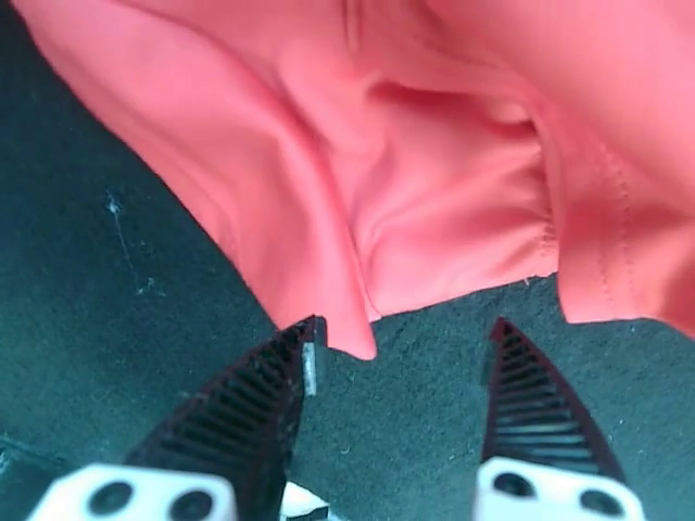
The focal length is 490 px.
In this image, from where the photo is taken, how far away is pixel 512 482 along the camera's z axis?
0.078 meters

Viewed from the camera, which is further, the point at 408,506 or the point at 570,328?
the point at 408,506

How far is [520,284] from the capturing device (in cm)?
17.0

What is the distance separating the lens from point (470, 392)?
0.202 meters

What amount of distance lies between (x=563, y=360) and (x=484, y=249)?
6.9 cm

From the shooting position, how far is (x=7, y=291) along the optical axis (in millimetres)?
186

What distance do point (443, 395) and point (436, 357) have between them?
2.2 centimetres

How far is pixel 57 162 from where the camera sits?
0.512ft

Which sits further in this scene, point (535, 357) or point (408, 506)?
point (408, 506)

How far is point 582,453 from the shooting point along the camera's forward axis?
8.4 centimetres

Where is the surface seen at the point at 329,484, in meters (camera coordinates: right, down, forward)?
(-0.015, 0.111, 0.243)

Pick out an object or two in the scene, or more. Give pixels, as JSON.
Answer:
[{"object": "red shirt", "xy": [434, 185]}]

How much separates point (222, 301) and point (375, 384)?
0.071m

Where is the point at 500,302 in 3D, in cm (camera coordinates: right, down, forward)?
(5.0, 1.5, 17.6)

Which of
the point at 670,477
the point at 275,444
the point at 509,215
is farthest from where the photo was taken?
the point at 670,477

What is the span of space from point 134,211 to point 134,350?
65mm

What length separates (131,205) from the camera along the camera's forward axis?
0.530ft

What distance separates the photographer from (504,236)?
150mm
